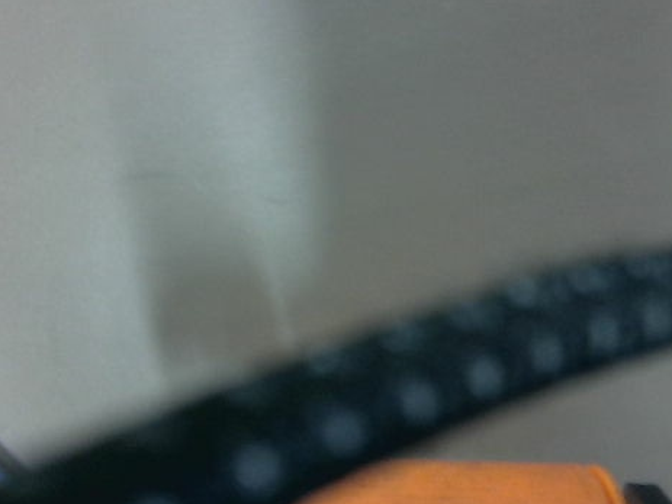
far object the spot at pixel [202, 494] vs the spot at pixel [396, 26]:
The spot at pixel [396, 26]
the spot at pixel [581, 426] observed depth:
18.7 cm
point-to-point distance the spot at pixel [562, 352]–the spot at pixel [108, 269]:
12.5 cm
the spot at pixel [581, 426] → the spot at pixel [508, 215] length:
6.5 cm
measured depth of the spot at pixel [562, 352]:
18.2 cm
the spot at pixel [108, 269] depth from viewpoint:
18.3 cm
